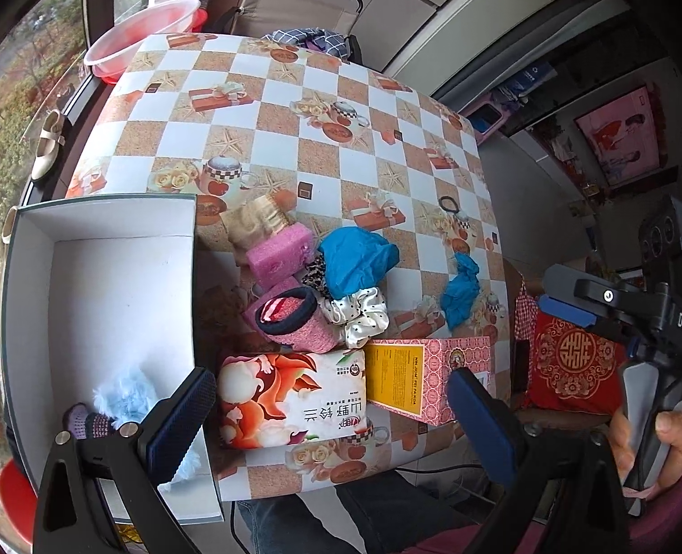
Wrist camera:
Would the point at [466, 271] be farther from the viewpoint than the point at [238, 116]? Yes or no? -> yes
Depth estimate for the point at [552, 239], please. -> approx. 198.6 centimeters
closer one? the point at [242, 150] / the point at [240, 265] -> the point at [240, 265]
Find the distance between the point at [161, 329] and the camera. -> approx. 24.2 centimeters
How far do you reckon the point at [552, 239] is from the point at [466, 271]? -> approx. 236.2 centimeters
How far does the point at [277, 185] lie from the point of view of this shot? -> approx. 33.8 centimeters
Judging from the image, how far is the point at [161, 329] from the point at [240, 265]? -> approx. 11.2 centimeters
